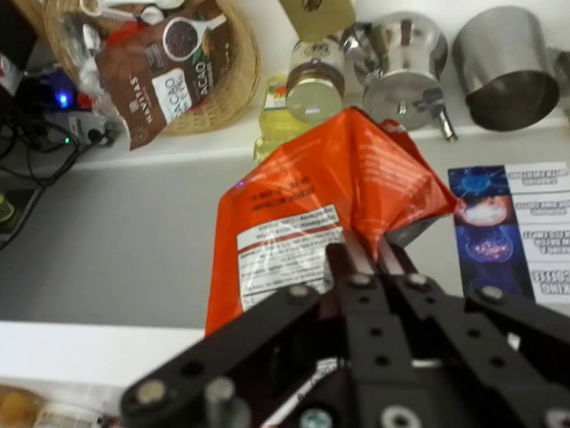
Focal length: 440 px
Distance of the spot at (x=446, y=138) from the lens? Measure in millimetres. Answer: 588 millimetres
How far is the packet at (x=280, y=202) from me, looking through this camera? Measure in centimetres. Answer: 18.0 centimetres
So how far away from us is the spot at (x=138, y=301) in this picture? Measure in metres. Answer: 0.573 metres
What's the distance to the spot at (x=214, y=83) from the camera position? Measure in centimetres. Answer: 61.4 centimetres
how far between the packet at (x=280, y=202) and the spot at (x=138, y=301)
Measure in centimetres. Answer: 45.4 centimetres
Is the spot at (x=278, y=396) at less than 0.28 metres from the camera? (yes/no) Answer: Yes
